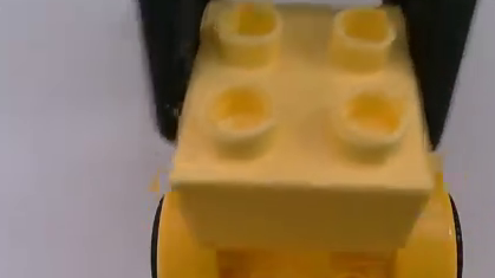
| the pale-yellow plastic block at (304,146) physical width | 1.3 inches |
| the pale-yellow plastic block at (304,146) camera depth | 2.3 inches |
